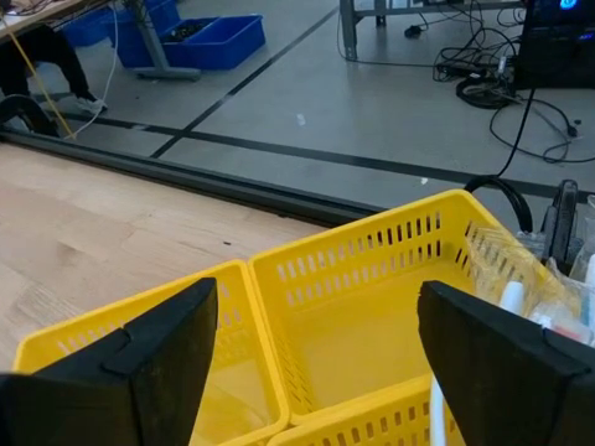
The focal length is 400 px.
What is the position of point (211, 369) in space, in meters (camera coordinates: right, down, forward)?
(-0.060, 0.102, 0.274)

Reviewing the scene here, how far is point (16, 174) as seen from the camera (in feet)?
1.789

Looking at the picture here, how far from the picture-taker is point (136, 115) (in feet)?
8.876

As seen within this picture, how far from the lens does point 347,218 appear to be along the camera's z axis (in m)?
0.341

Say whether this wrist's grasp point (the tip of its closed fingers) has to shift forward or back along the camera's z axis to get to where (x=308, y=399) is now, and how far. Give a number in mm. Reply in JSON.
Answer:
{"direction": "forward", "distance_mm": 127}

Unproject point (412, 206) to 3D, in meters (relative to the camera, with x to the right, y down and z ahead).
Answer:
(0.076, -0.011, 0.273)

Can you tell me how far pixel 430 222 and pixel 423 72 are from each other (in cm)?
234.5

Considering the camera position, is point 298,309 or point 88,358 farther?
point 298,309

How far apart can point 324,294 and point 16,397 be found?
0.262 metres

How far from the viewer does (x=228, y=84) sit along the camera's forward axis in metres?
2.786

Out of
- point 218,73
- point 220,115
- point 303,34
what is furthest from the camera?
point 303,34

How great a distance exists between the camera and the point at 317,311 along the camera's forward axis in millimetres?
290

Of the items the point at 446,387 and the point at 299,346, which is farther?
the point at 299,346

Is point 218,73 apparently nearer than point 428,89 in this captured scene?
No

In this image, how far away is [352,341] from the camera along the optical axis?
271 mm

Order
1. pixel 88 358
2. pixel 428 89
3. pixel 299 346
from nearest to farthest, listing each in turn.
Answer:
pixel 88 358
pixel 299 346
pixel 428 89

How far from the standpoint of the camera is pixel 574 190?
0.954 feet

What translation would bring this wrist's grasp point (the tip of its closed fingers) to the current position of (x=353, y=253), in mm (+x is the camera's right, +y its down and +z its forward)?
(34, 2, 171)

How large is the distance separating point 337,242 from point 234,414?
0.421ft

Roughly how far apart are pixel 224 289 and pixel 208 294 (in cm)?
17.9

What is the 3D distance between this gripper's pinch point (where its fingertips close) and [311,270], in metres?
0.170

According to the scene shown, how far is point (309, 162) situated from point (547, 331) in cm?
185.5

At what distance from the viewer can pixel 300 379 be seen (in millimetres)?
247

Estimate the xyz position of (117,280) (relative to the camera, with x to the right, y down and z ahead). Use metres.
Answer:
(-0.165, 0.053, 0.356)

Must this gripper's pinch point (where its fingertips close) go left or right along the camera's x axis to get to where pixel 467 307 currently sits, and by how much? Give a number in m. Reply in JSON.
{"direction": "right", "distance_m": 0.031}

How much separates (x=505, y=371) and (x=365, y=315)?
21.7 cm

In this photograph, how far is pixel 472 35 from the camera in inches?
97.14
